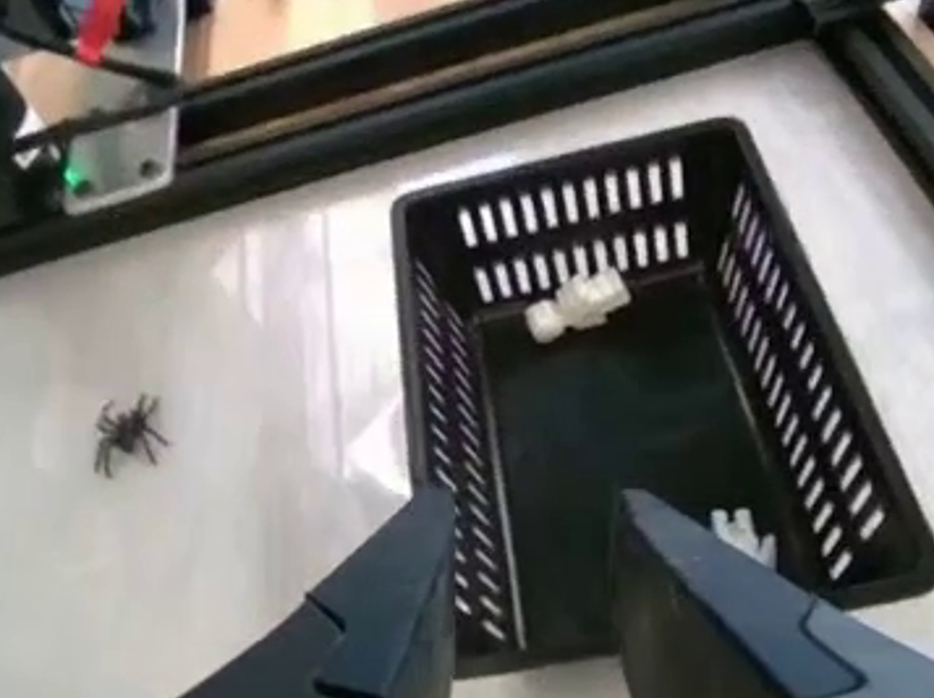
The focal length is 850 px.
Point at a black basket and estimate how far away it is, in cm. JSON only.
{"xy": [660, 427], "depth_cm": 26.3}
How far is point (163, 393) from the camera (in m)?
0.324
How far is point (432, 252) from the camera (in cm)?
28.1
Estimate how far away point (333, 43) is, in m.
0.397
